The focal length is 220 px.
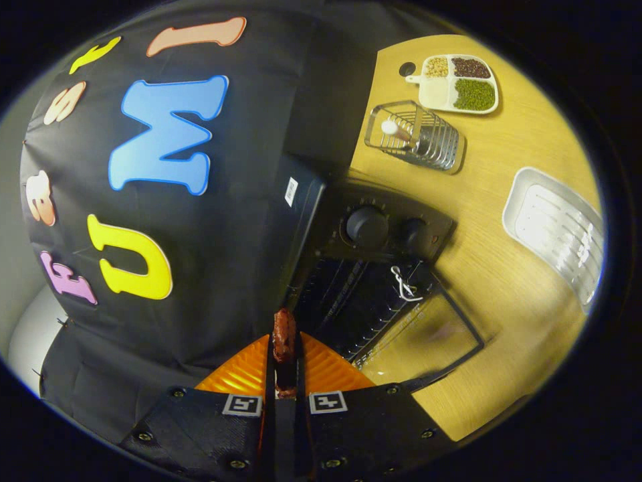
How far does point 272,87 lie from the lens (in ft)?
1.164

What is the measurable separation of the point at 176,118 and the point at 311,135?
326mm

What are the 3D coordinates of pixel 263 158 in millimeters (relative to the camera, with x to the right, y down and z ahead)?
(-124, -215, 442)

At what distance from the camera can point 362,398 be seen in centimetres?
5.6

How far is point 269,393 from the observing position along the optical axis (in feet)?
0.208

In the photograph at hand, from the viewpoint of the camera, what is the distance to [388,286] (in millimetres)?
276

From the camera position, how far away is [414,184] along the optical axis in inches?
12.33

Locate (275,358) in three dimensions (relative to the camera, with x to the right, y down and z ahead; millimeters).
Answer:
(-20, 69, 93)

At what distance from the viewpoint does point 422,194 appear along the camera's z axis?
0.984ft

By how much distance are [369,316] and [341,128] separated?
44.3 cm

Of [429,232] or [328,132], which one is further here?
[328,132]

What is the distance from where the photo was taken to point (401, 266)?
0.246 metres

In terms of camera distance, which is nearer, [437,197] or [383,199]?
[383,199]

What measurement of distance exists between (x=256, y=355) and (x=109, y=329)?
3.076 feet

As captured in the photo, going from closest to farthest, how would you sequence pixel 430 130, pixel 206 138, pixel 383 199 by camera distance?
pixel 383 199 < pixel 430 130 < pixel 206 138

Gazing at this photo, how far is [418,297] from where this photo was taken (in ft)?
0.815

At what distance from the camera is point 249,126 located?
0.396m

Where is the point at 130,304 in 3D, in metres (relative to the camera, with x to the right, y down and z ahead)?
(-0.654, 0.257, 0.492)

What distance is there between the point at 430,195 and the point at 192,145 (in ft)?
1.625

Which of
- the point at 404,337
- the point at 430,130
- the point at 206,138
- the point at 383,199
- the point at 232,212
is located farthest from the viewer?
the point at 232,212

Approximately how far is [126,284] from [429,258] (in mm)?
811

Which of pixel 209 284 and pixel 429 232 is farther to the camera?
pixel 209 284

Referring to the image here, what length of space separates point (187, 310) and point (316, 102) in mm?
780
